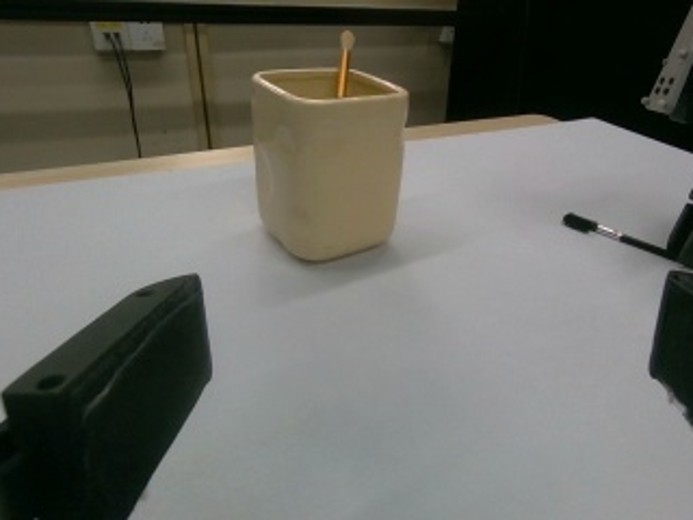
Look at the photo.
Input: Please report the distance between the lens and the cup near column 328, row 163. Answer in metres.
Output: 0.279
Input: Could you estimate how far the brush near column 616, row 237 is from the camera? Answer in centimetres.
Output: 36.9
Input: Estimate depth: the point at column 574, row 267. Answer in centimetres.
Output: 33.2
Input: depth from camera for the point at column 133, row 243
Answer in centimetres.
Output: 33.8
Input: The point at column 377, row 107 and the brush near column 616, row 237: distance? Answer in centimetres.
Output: 23.4
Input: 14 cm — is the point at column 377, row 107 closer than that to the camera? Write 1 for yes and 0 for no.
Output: 0
